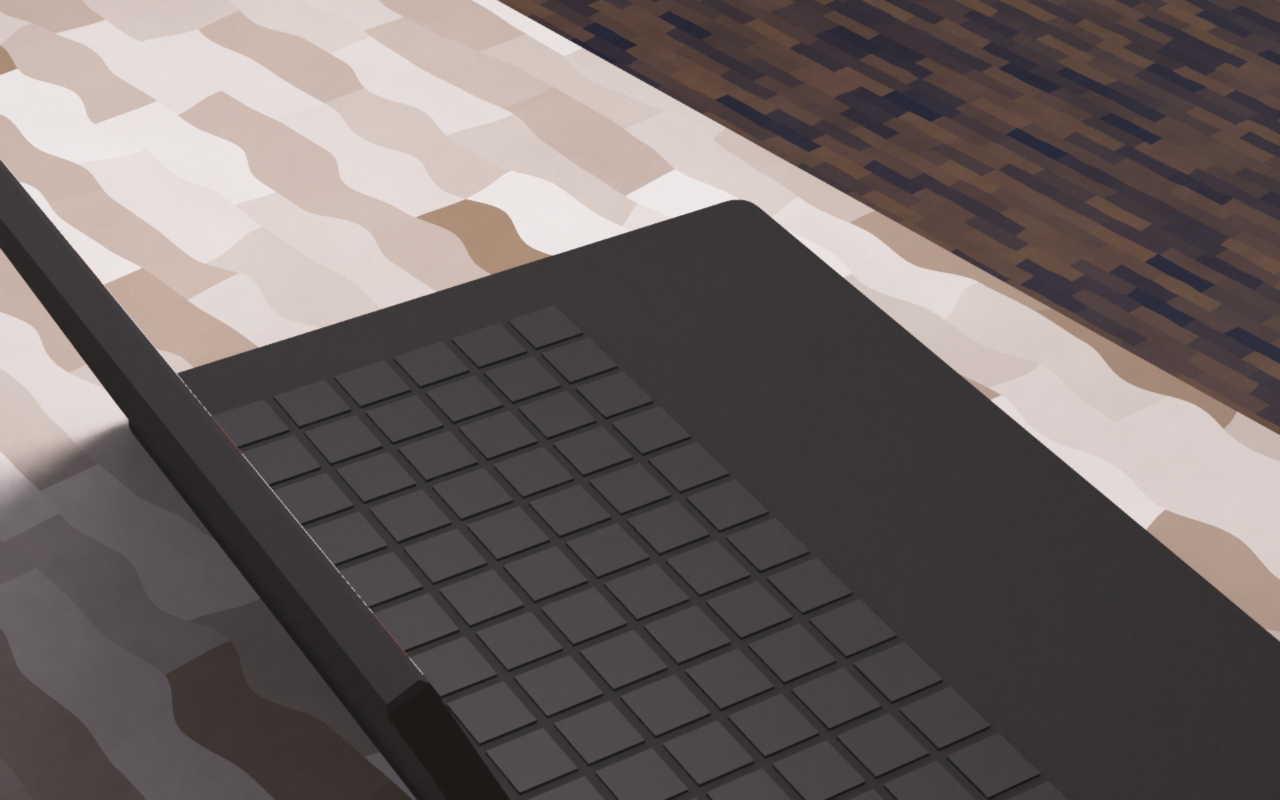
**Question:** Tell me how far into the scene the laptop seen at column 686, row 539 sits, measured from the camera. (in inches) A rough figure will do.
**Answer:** about 28 in

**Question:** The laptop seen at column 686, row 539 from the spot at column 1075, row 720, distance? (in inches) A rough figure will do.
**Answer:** about 4 in

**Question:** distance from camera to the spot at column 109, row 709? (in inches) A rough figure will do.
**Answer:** about 26 in

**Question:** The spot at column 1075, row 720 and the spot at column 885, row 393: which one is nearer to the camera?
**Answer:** the spot at column 1075, row 720

